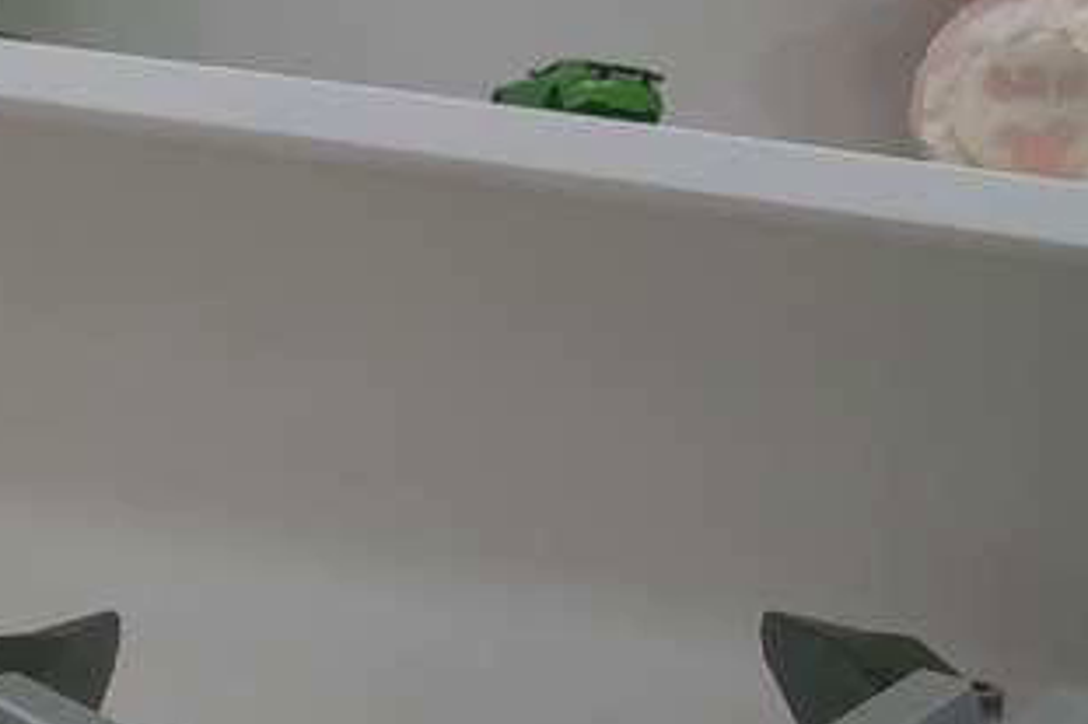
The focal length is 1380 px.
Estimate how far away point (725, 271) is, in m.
0.636
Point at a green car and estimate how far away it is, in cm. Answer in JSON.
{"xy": [589, 78], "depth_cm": 45.5}
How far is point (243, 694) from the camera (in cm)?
67.7
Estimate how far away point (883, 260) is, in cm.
62.8
